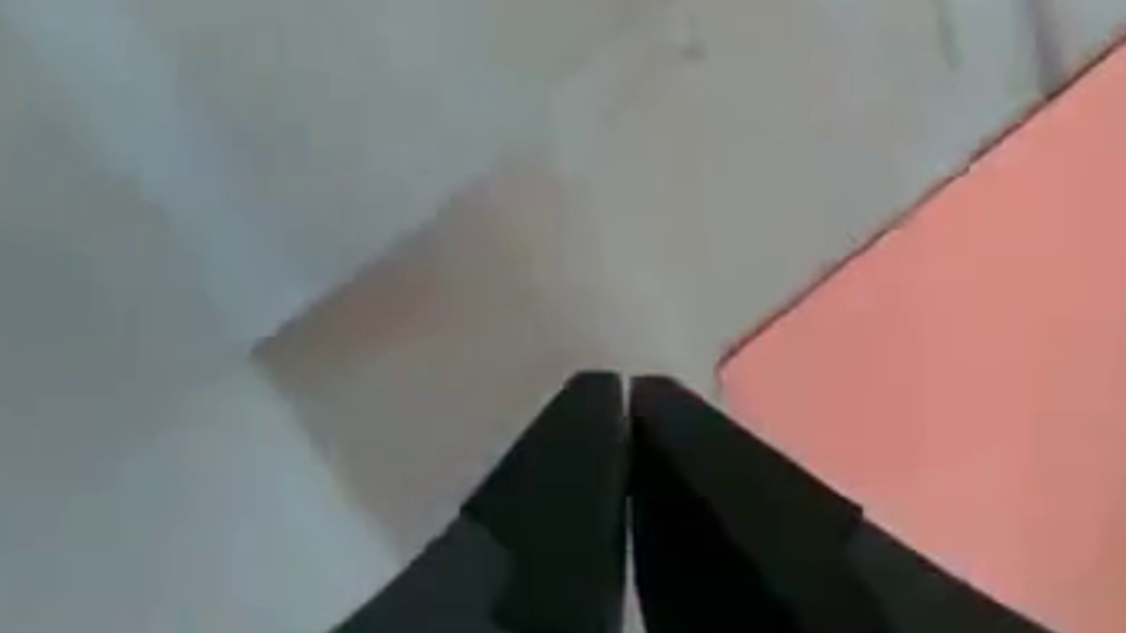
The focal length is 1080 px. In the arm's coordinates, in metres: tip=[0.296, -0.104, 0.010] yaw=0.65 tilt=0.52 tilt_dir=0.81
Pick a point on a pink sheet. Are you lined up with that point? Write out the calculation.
Pink sheet: pixel (1111, 381)
Spot straight below the gripper: (515, 343)
Offset right in the image: about 0.134 m
Offset up in the image: about -0.034 m
Image right, in the arm's axes = (cos(yaw), sin(yaw)) = (cos(0.65), sin(0.65)) = (0.796, 0.605)
Image up, in the arm's axes = (-sin(yaw), cos(yaw)) = (-0.605, 0.796)
Move = offset right * image right + offset up * image up = 0.134 * (0.796, 0.605) + (-0.034) * (-0.605, 0.796) = (0.127, 0.054) m
Target = tip + move = (0.296, -0.104) + (0.127, 0.054) = (0.423, -0.050) m
Distance to move = sqrt(0.127^2 + 0.054^2) = 0.138 m
Lined up (within 0.02 m)? 0.138 >= 0.02, so no
